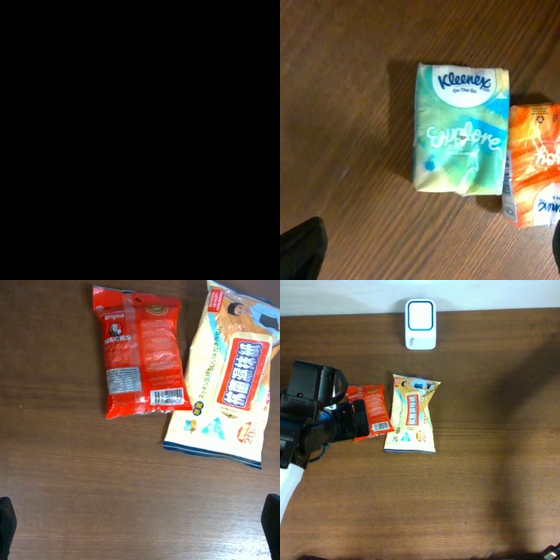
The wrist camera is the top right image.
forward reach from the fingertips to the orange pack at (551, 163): 57 millimeters
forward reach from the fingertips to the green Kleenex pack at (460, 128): 58 millimeters
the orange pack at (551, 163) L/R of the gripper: Right
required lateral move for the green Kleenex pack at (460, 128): Right
